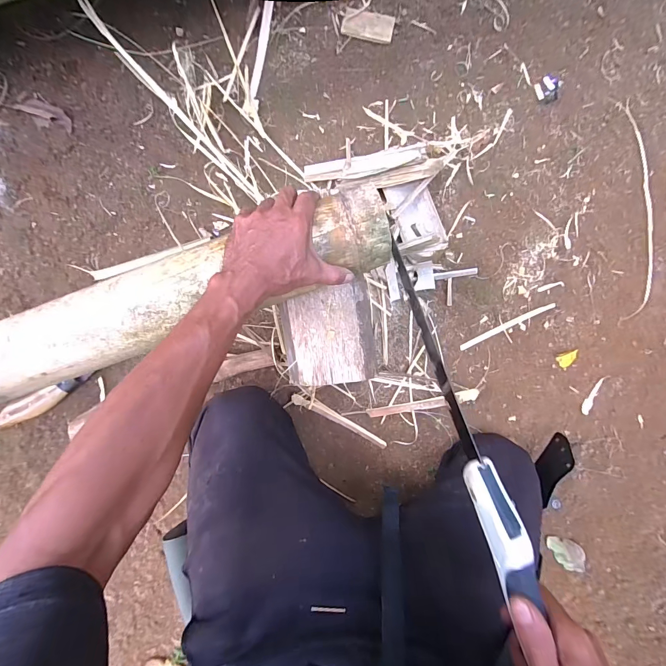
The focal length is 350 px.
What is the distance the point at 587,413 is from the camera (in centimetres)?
61.4

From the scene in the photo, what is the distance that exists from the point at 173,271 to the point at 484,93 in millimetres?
584

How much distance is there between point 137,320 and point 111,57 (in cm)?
49.2

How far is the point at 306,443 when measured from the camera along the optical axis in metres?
0.61

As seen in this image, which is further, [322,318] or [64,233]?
[64,233]

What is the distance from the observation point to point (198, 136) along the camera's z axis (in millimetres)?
569

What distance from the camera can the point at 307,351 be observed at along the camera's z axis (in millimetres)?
470

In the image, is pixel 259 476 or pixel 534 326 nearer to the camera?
pixel 259 476

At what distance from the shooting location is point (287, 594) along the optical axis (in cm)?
39.3

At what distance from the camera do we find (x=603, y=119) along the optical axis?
0.58 meters

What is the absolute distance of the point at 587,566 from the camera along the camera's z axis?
0.63 metres

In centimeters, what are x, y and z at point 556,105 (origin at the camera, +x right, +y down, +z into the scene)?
(38.0, -38.4, 57.9)

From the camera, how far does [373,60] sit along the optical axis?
0.58 meters

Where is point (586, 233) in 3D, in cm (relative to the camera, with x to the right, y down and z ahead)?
(44.3, -17.3, 59.5)

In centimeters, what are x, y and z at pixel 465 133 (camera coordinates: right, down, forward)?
(22.6, -33.8, 58.4)

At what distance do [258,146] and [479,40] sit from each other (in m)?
0.41

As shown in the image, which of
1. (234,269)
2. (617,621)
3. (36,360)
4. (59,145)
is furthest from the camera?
(617,621)

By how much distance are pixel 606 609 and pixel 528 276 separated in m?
0.64

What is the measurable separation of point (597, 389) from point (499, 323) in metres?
0.22

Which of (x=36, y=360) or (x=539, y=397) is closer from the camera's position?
(x=36, y=360)

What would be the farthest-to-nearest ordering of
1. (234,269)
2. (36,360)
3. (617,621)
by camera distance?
(617,621), (36,360), (234,269)

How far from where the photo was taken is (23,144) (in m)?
0.57

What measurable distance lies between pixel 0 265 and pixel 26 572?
0.62 meters
